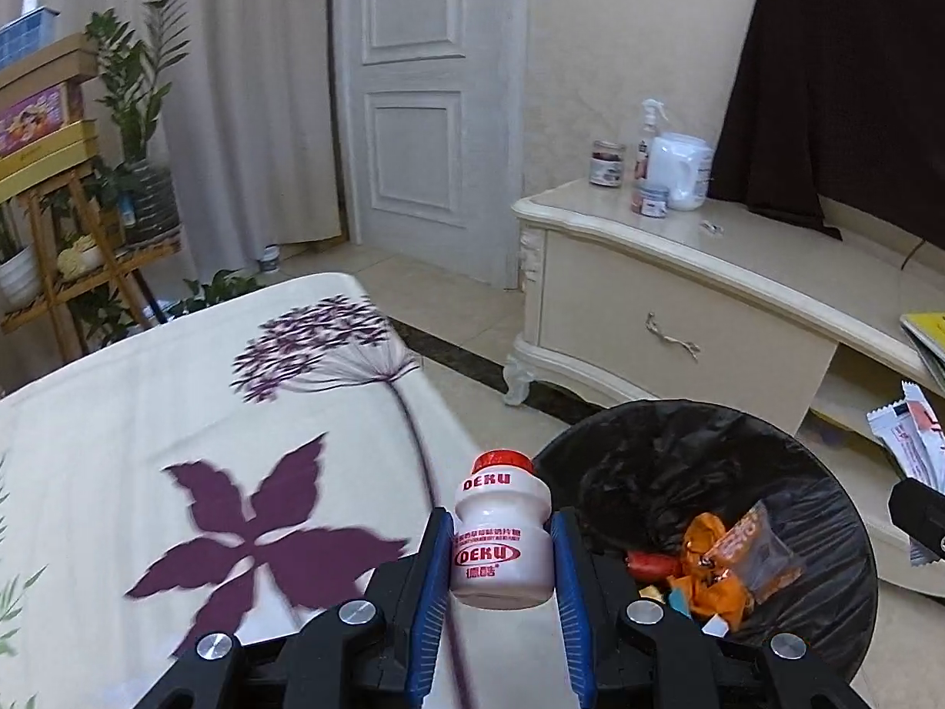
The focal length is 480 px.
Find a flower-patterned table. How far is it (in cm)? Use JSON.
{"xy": [117, 449], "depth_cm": 22.2}
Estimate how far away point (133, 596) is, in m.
0.155
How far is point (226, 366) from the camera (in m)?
0.283
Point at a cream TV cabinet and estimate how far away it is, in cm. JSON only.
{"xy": [672, 293], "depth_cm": 80.3}
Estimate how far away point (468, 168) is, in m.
1.547
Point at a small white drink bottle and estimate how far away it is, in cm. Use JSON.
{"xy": [502, 540], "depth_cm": 10.5}
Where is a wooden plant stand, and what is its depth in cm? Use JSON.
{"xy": [117, 271], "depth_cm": 85.7}
